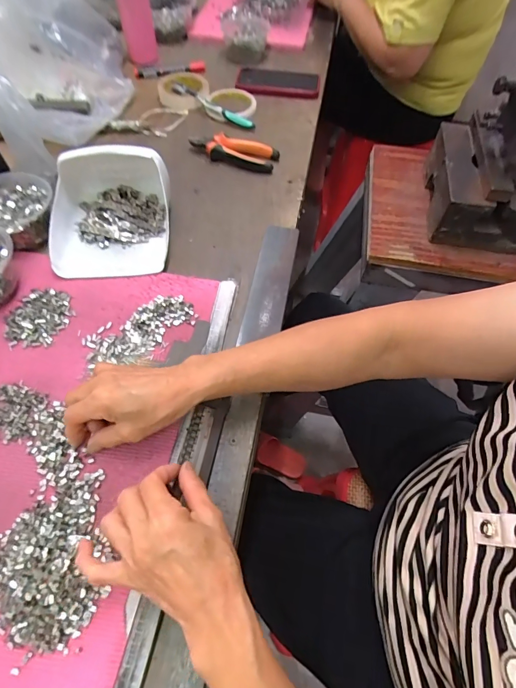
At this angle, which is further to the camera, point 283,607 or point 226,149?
point 226,149

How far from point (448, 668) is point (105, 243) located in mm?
594

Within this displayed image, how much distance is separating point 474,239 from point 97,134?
0.654 m

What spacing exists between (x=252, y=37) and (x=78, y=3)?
0.333 metres

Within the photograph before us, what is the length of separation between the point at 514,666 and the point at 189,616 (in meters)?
0.203

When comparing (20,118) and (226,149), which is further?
(226,149)

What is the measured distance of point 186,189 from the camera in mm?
577

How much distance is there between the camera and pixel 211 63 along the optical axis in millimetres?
827

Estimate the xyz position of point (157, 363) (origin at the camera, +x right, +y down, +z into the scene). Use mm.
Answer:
(-116, 23, 429)

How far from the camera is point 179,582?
26.7 centimetres

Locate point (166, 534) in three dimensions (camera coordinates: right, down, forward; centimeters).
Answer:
(-6.6, 13.6, 26.8)

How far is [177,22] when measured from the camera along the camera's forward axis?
2.658 ft

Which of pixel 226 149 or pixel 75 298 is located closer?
pixel 75 298

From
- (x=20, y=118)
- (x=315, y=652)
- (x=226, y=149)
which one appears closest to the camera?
(x=315, y=652)

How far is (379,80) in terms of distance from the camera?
3.112ft

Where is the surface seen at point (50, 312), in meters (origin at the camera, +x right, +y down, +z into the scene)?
(-0.250, -0.038, 0.452)

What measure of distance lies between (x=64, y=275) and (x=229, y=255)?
8.56 inches

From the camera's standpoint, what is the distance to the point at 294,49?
87.3cm

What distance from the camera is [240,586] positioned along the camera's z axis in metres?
0.275

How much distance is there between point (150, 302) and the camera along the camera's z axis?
18.14 inches

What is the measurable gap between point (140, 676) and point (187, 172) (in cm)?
62.3

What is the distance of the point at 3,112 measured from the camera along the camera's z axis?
0.489 m

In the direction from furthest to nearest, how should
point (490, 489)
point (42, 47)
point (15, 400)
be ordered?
point (42, 47)
point (15, 400)
point (490, 489)
